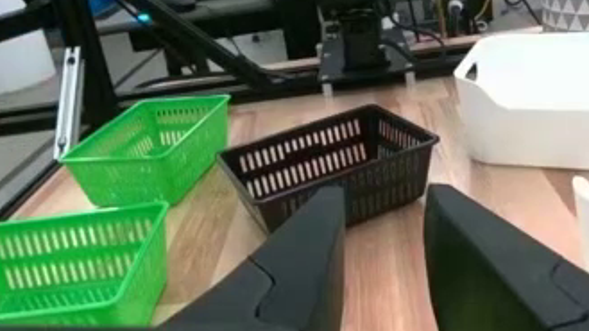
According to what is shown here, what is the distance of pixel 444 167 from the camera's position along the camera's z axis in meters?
0.515

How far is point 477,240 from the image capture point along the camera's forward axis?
0.079 m

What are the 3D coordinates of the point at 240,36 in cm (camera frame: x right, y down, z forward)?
(-11.4, -27.8, 123.2)

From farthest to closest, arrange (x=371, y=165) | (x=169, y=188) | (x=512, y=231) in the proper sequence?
(x=169, y=188)
(x=371, y=165)
(x=512, y=231)

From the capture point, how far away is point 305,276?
0.071 meters

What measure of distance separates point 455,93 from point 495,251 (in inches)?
24.07

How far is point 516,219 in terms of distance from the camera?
0.431m

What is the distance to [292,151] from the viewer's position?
53.7 cm

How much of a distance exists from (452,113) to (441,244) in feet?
1.782

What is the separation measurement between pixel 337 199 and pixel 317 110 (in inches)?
24.73

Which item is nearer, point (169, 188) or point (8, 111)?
point (169, 188)

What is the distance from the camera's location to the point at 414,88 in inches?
27.51

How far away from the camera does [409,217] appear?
18.12 inches

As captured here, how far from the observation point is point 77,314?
0.367 m

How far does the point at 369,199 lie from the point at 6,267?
0.286m

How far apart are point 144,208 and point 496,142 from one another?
30.1cm

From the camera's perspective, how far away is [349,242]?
45.0 cm

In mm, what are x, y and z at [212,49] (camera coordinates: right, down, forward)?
(-112, -160, 787)

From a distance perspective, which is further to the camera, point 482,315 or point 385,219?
point 385,219

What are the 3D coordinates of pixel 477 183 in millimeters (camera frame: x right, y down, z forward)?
(154, 15, 480)

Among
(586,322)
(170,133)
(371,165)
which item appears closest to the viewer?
(586,322)

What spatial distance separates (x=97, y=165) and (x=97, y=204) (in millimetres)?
49

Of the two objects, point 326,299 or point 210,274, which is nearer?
point 326,299
